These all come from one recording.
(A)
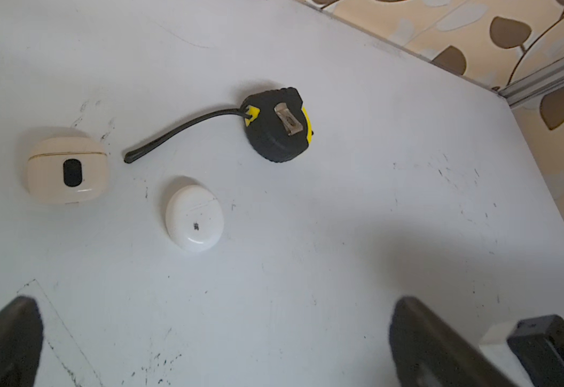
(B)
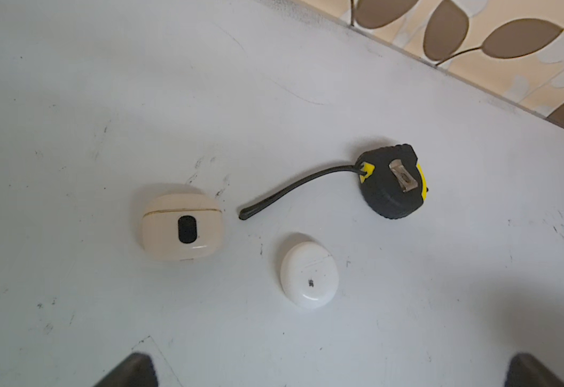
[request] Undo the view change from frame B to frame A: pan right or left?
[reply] left
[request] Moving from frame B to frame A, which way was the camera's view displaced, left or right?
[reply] right
